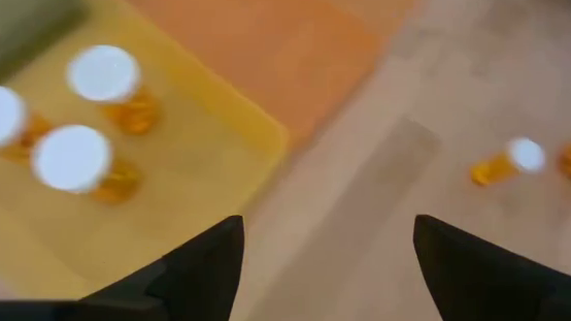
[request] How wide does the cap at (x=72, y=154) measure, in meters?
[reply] I'd put it at 0.048m.
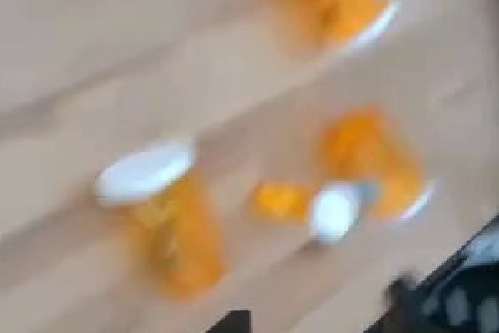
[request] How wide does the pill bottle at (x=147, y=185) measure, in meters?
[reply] I'd put it at 0.045m.
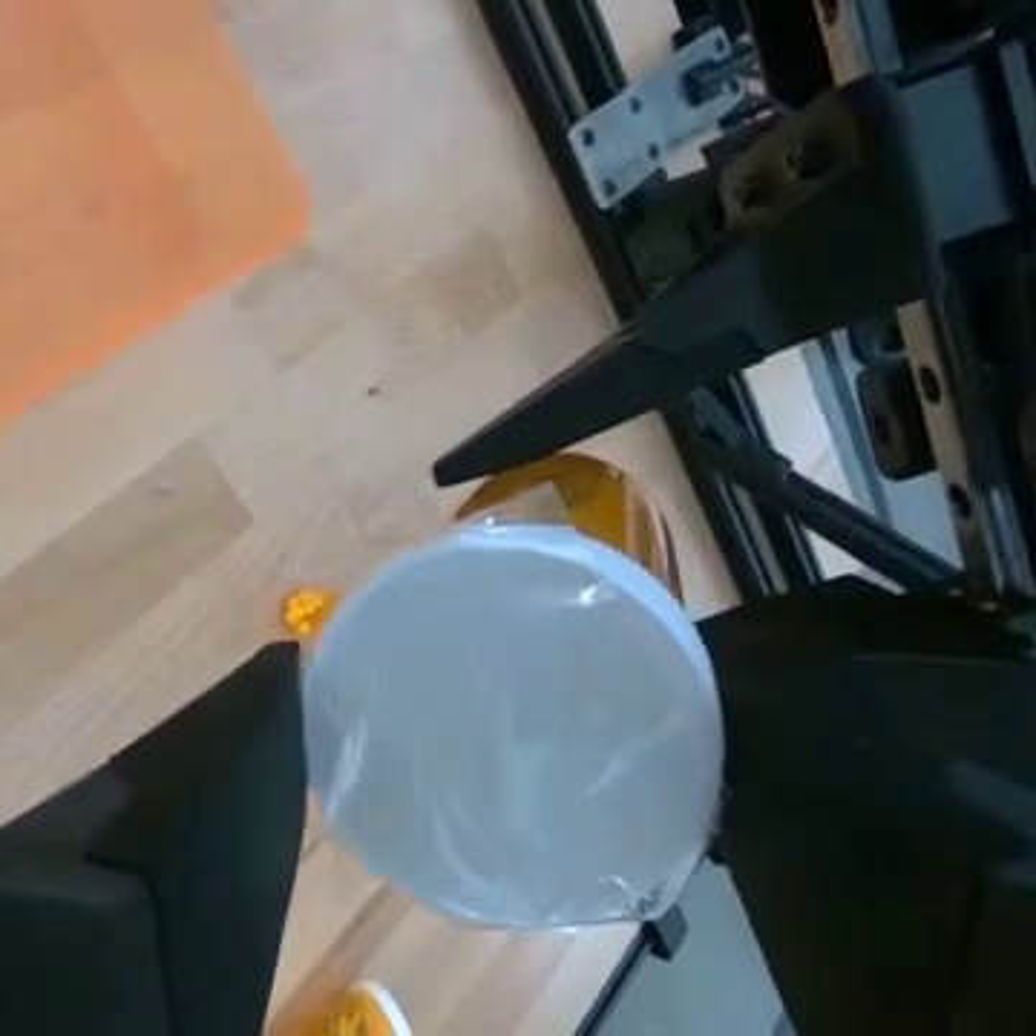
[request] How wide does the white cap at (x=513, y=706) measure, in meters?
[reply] I'd put it at 0.042m.
